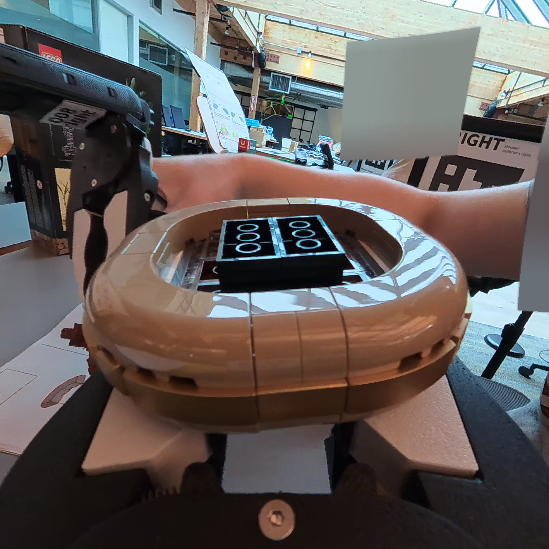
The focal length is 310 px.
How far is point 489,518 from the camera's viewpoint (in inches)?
1.88

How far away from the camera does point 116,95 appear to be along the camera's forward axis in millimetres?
253

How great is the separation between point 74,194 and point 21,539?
273 millimetres

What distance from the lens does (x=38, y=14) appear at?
4.548 metres

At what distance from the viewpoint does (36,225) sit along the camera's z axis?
18.55 inches

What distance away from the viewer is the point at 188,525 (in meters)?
0.046

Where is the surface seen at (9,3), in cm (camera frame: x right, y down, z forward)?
(-313.3, -316.2, 417.7)

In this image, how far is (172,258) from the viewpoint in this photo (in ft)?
0.304

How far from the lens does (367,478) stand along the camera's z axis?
0.179 feet

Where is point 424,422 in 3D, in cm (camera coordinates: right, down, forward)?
(3.3, 3.3, 6.5)

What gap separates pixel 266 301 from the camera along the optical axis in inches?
2.34

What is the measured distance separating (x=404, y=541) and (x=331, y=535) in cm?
1.1

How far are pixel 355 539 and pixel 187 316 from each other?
0.045m

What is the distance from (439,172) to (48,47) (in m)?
0.669

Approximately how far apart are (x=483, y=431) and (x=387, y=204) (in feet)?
0.947

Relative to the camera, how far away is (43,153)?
0.420 m

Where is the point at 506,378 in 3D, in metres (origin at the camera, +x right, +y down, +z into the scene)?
(1.345, 0.612, 1.695)

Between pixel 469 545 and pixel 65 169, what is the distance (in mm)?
537
